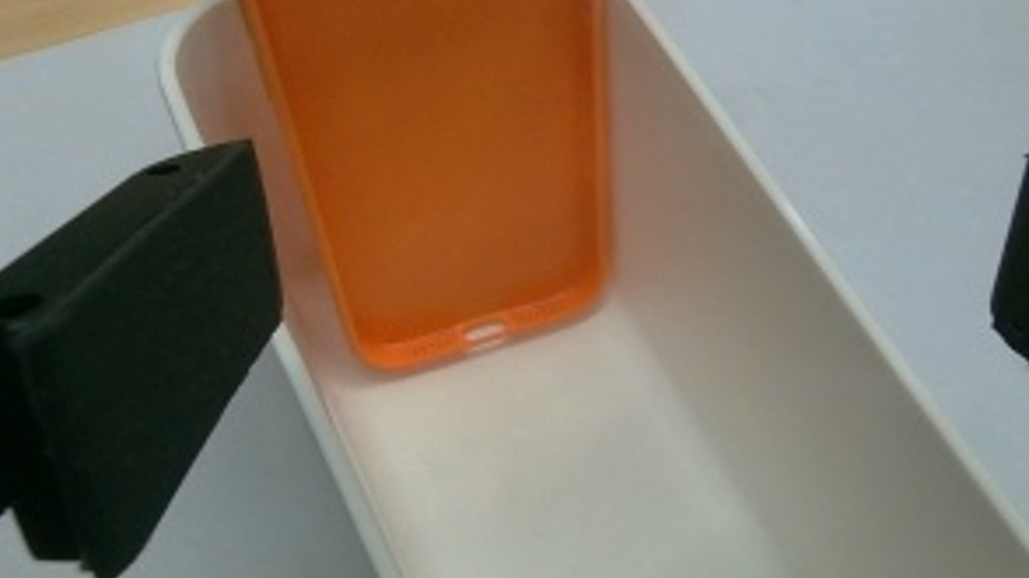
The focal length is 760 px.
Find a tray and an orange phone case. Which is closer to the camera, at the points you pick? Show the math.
Tray: pixel (677, 481), depth ≈ 21.0 cm
Orange phone case: pixel (421, 1), depth ≈ 16.4 cm
Depths: 16.4 < 21.0
Closer to the camera: orange phone case
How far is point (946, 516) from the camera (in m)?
0.138
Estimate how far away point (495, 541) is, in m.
0.197
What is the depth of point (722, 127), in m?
0.156
